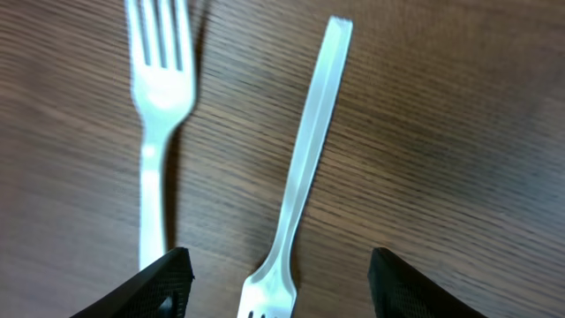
[INFO] Camera frame vertical offset sign from the tool axis for the white plastic fork seen at (163, 73): up
[INFO] the white plastic fork seen at (163, 73) lateral offset from jaws (millimetres; count right as positive): -50
[INFO] fingers to the white plastic fork seen at (163, 73) forward along the gripper's axis (millimetres): 54
